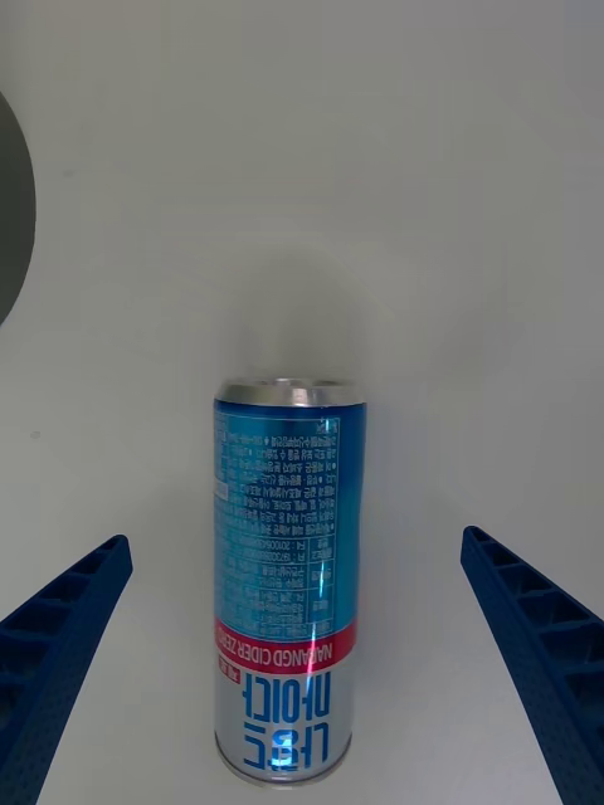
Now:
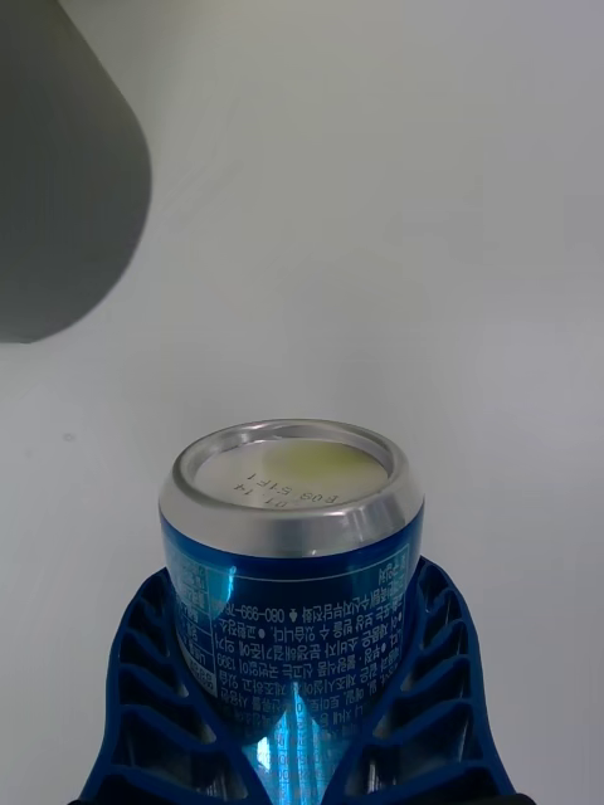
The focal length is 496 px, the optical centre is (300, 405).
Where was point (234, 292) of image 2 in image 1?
[156, 248]
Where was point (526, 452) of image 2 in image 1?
[497, 327]
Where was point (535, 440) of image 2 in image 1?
[503, 312]
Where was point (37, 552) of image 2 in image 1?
[56, 556]
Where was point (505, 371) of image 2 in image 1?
[452, 245]
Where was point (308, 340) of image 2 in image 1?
[241, 274]
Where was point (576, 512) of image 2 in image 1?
[568, 378]
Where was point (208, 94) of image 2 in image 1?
[71, 43]
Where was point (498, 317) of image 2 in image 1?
[431, 186]
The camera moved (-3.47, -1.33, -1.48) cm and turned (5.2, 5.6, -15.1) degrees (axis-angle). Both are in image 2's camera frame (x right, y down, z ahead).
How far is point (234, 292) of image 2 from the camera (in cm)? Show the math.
Match in image 1: (156, 248)
Lens distortion: small
Without the rotation = (156, 248) rotated by (-5.2, -5.6, 15.1) degrees = (148, 254)
Shift in x = 148 − 234 = -86 px
Pixels from centre = 148 − 300 = -152 px
Depth = (focal length × move right − pixels from centre × move ahead) / shift = (496 × (-3.47) − (-152) × (-1.48)) / (-86) = (-1721.12 − 224.96) / (-86) = -1946.08 / (-86) = 22.6 cm
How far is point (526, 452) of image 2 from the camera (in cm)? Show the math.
Match in image 1: (497, 327)
Lens distortion: small
Without the rotation = (497, 327) rotated by (-5.2, -5.6, 15.1) degrees = (449, 419)
Shift in x = 449 − 526 = -77 px
Pixels from centre = 449 − 300 = 149 px
Depth = (focal length × move right − pixels from centre × move ahead) / shift = (496 × (-3.47) − 149 × (-1.48)) / (-77) = (-1721.12 − (-220.52)) / (-77) = -1500.6 / (-77) = 19.5 cm
